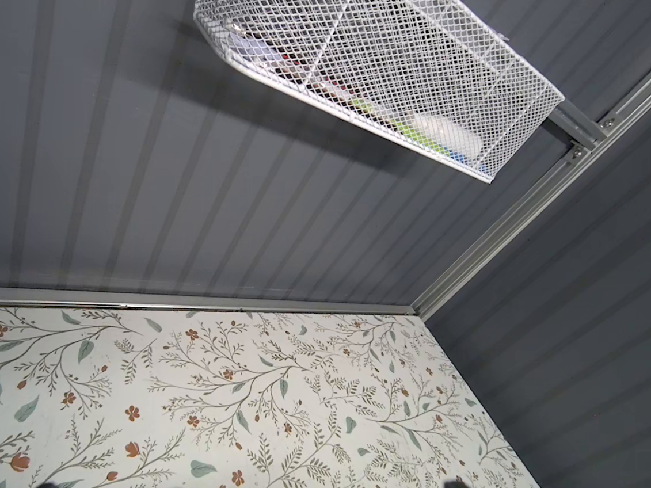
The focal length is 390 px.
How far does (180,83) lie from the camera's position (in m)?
0.390

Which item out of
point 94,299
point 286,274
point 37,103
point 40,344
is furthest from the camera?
point 286,274

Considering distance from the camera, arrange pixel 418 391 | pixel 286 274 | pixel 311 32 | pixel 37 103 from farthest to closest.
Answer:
pixel 418 391 → pixel 286 274 → pixel 37 103 → pixel 311 32

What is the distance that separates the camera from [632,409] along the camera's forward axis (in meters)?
0.751

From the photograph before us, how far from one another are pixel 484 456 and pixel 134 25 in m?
0.805

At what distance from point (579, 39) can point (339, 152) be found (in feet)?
1.211

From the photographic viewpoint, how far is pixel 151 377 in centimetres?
44.0

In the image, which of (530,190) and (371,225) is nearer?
(371,225)

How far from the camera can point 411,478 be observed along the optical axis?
1.922 feet

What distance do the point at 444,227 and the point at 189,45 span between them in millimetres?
611

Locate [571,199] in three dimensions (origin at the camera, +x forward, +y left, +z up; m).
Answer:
(0.861, -0.455, 0.073)

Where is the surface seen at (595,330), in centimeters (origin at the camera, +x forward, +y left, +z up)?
(80.4, -47.5, -15.2)

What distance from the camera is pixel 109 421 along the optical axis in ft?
1.220

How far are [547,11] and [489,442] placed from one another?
0.650 m

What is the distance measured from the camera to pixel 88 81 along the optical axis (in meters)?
0.342

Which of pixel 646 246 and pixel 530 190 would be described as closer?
pixel 646 246

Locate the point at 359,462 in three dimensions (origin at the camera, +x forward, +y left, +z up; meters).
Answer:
(0.546, -0.045, -0.293)

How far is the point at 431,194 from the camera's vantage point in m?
0.741

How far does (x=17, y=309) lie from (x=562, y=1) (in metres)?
0.761

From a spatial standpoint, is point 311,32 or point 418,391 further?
point 418,391

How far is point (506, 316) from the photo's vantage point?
0.908 meters

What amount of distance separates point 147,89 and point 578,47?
1.992 feet

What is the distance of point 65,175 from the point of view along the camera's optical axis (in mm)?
382
